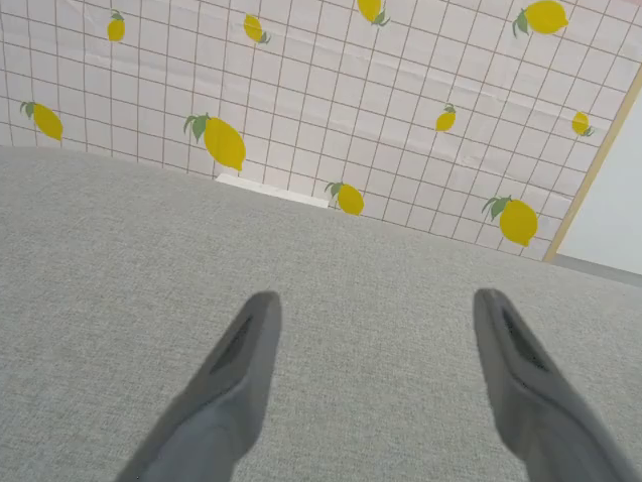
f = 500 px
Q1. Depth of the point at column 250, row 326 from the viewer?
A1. ~9.8 centimetres.

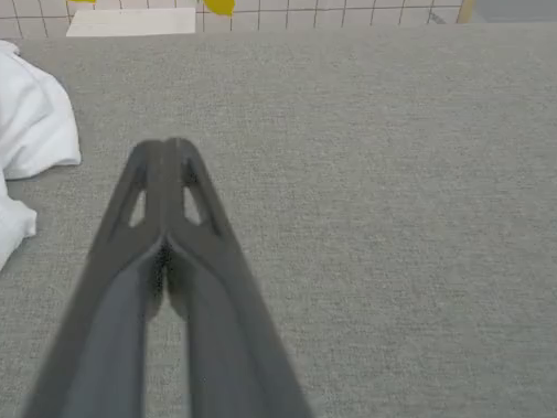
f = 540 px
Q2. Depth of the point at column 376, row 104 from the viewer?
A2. ~35.2 centimetres.

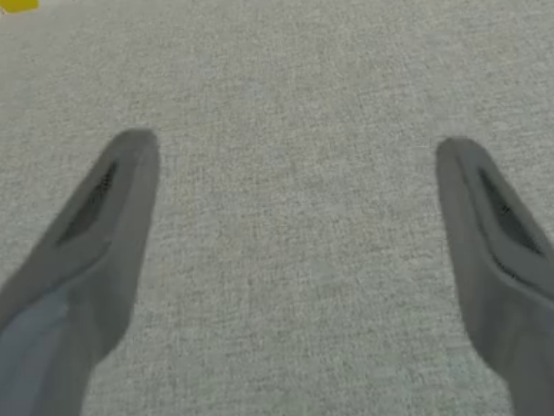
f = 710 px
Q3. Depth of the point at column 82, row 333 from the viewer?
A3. ~7.9 centimetres.

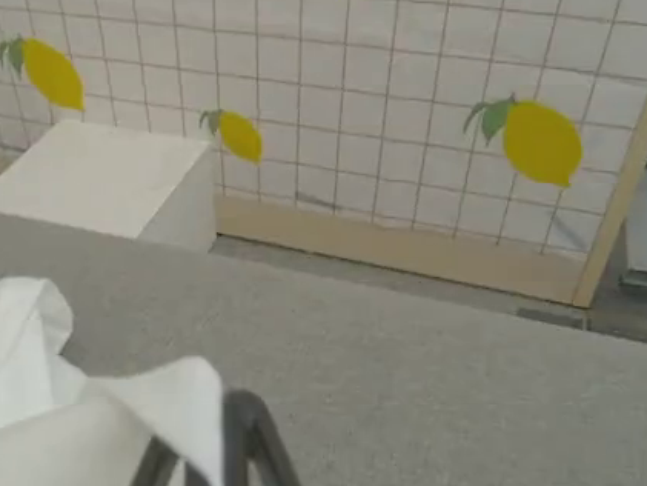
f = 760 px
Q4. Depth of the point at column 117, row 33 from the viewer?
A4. ~88.5 centimetres.

